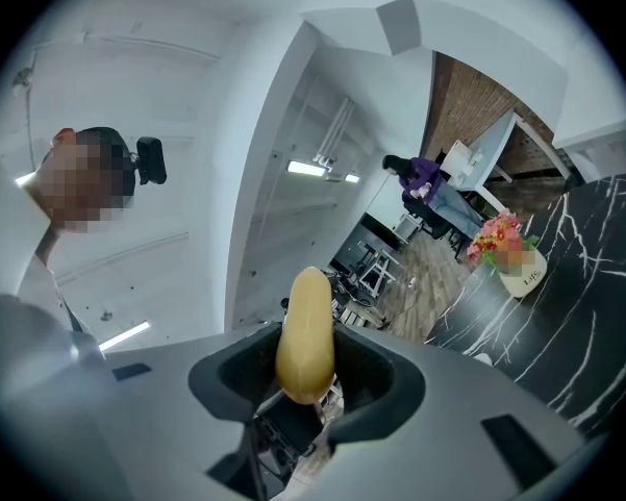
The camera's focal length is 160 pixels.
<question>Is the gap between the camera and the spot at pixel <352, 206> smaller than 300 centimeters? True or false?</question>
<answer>False</answer>
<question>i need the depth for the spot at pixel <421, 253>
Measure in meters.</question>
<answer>3.293 meters</answer>
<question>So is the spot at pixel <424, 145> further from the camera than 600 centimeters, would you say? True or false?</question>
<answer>False</answer>
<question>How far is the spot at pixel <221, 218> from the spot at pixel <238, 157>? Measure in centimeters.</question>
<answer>65.8 centimeters</answer>
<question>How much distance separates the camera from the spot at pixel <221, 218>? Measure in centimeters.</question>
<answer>144.1 centimeters</answer>
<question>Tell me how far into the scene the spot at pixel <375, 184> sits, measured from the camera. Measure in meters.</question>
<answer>5.312 meters</answer>
